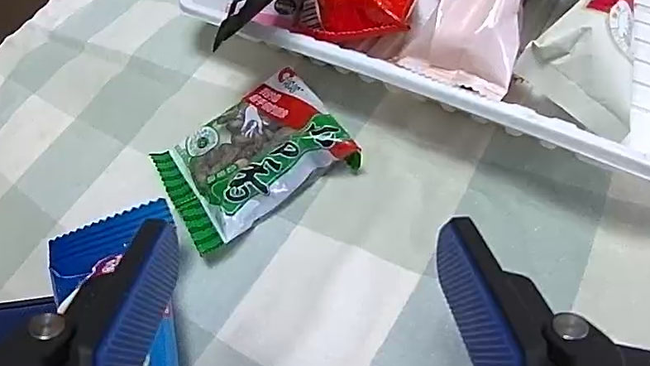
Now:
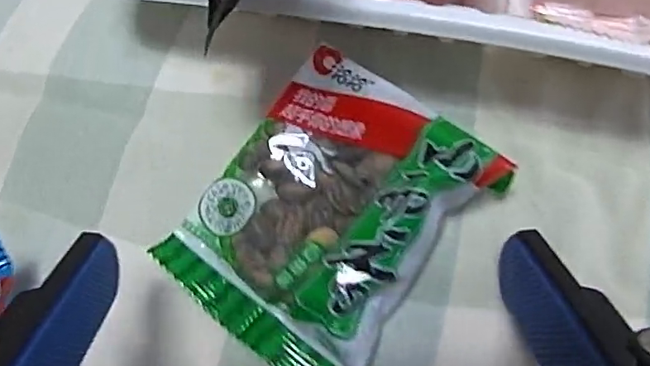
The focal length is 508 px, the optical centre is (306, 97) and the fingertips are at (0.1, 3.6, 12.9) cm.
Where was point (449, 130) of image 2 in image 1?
[328, 119]
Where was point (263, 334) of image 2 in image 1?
[189, 206]
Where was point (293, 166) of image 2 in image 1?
[245, 127]
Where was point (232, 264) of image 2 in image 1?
[191, 171]
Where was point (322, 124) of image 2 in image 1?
[268, 108]
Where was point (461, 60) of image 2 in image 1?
[370, 93]
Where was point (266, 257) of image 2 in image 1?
[208, 169]
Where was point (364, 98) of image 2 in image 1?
[294, 97]
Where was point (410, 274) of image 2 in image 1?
[282, 198]
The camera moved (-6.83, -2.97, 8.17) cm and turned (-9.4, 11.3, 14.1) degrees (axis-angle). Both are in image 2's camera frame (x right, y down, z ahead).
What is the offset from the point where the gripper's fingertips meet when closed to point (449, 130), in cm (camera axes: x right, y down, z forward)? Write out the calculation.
Match in image 1: (328, 119)
Lens distortion: small
Without the rotation = (328, 119) rotated by (9.4, -11.3, -14.1) degrees = (222, 42)
Parallax in x = 222 − 449 = -227 px
Pixels from centre = 222 − 306 = -84 px
Depth = (focal length × move right − pixels from centre × move ahead) ÷ parallax = (508 × (-6.83) − (-84) × 8.17) ÷ (-227) = (-3469.64 − (-686.28)) ÷ (-227) = -2783.36 ÷ (-227) = 12.3 cm
Right of the camera = (x − centre x) × depth ÷ focal length = (449 − 306) × 12.3 ÷ 508 = 3.5 cm
Down from the camera = (y − centre y) × depth ÷ focal length = (130 − 97) × 12.3 ÷ 508 = 0.8 cm
Offset = (right, down, depth) − fingertips = (3.5, 0.8, 12.3) − (0.1, 3.6, 12.9) = (3.4, -2.8, -0.6) cm
Between the fingers? no
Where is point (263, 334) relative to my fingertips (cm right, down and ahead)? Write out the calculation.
Match in image 1: (189, 206)
Lens distortion: large, but it mostly cancels out here
Without the rotation = (189, 206) rotated by (9.4, -11.3, -14.1) degrees = (104, 164)
Parallax in y = 164 − 334 = -170 px
Pixels from centre = 164 − 97 = 67 px
Depth = (focal length × move down − pixels from centre × move ahead) ÷ parallax = (508 × (-2.97) − 67 × 8.17) ÷ (-170) = (-1508.76 − 547.39) ÷ (-170) = -2056.15 ÷ (-170) = 12.1 cm
Right of the camera ≈ -1.1 cm
Down from the camera ≈ 6.1 cm
Offset = (right, down, depth) − fingertips = (-1.1, 6.1, 12.1) − (0.1, 3.6, 12.9) = (-1.2, 2.5, -0.8) cm
Between the fingers? no
